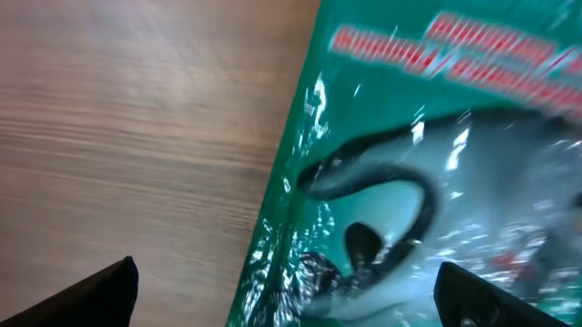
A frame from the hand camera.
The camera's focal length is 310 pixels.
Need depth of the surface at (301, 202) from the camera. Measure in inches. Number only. 4.8
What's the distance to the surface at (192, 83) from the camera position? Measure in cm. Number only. 13.3
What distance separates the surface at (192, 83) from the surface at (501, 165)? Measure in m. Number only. 0.126
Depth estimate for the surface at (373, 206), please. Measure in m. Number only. 0.120
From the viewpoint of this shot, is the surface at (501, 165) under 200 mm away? yes
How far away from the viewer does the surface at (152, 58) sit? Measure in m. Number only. 0.134
